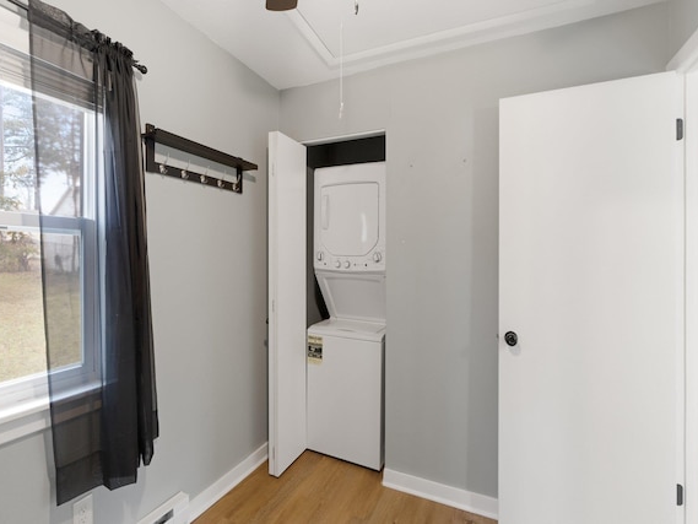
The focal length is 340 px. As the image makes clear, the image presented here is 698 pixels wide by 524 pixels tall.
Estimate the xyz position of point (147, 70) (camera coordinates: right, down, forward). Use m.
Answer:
(-0.89, -0.85, 1.47)

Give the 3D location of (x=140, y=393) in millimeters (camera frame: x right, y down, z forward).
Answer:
(-835, 524, 1325)

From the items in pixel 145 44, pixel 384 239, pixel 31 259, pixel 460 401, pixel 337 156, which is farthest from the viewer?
pixel 337 156

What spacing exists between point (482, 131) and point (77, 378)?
210 cm

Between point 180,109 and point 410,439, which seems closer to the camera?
point 180,109

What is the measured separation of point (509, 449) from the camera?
1.64 meters

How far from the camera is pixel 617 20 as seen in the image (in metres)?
1.61

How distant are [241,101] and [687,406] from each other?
2621 millimetres

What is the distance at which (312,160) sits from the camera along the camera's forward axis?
2696 mm

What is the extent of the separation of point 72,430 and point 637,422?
2.21m

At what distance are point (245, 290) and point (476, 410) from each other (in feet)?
4.84

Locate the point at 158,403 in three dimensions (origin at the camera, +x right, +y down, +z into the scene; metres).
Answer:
(-0.88, 0.65, 1.54)

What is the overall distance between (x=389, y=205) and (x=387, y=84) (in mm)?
715

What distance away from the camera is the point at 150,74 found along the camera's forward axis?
4.88ft

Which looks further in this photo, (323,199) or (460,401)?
(323,199)

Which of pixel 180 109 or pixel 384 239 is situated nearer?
pixel 180 109

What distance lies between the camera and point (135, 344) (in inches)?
51.9

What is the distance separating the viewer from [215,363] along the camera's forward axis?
6.07 feet

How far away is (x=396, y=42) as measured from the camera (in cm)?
184

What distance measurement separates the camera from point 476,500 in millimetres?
1836

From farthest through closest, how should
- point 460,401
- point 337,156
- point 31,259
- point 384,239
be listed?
point 337,156 → point 384,239 → point 460,401 → point 31,259

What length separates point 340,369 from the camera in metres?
2.24

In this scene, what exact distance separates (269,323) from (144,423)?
813 mm
